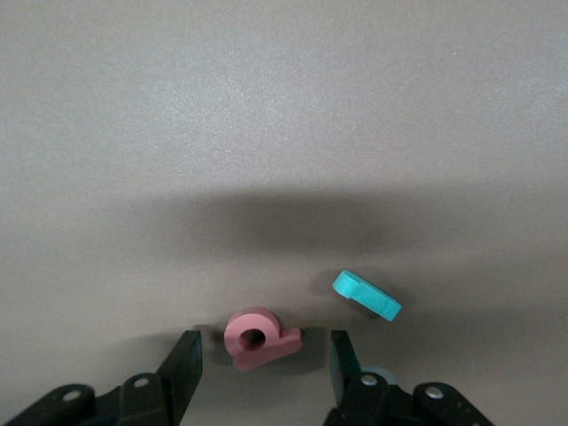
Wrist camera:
Estimate the camera's range to the point at <214, 292>.
(A) 87 millimeters
(B) 156 millimeters
Answer: B
How far do you reckon the point at <352, 319> is from the point at <214, 292>?
(A) 65 millimeters
(B) 291 millimeters
(C) 138 millimeters
Answer: A
From this vantage point, how far off is the point at <364, 363>?
(A) 40 millimeters
(B) 102 millimeters
(C) 164 millimeters
(D) 64 millimeters
Answer: C
